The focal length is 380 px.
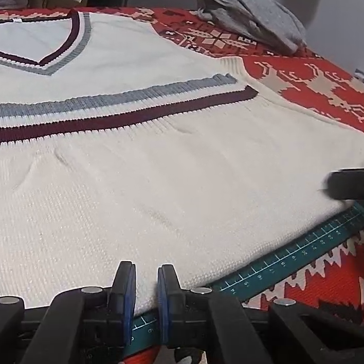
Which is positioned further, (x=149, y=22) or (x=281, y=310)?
(x=149, y=22)

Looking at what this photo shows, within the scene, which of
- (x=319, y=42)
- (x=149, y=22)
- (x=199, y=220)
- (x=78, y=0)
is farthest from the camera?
(x=319, y=42)

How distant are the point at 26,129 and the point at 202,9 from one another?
0.489 metres

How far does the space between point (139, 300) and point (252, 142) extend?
0.173m

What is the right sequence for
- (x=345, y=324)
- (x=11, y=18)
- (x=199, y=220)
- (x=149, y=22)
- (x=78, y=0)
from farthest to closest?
(x=78, y=0)
(x=149, y=22)
(x=11, y=18)
(x=199, y=220)
(x=345, y=324)

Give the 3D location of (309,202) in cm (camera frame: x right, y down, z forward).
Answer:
(8.8, 1.4, 25.3)

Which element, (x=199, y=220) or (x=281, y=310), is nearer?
(x=281, y=310)

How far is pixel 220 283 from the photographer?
188 millimetres

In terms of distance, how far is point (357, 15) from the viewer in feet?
4.270

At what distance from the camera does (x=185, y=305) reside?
0.109 meters

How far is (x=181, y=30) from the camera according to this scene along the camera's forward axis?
0.542 m

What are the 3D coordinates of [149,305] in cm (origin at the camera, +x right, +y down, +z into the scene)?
(-1.3, 5.4, 16.1)

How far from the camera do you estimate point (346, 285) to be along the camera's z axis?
0.212 meters

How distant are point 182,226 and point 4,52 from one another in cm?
26.5

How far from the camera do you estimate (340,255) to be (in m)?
0.232

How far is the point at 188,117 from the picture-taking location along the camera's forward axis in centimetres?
29.5

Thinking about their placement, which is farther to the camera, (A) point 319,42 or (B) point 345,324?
(A) point 319,42

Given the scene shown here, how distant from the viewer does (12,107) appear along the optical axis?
0.248 meters

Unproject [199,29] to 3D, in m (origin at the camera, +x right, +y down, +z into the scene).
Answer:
(0.031, -0.239, 0.568)

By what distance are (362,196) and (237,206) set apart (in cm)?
8.4

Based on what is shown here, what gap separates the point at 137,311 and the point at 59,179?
0.303 ft

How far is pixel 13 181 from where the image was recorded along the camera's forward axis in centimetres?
19.9

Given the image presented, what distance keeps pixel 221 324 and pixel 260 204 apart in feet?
0.514
